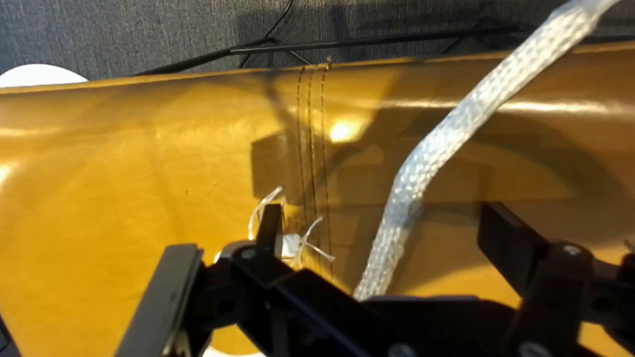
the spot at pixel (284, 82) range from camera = 185 mm
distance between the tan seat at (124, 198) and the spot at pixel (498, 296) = 208 mm
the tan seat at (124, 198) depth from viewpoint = 204 mm
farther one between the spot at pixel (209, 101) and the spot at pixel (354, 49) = the spot at pixel (354, 49)
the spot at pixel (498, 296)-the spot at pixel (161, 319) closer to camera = the spot at pixel (161, 319)
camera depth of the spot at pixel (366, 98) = 174 mm
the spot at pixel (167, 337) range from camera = 78 mm
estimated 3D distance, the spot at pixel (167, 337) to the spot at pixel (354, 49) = 905 mm
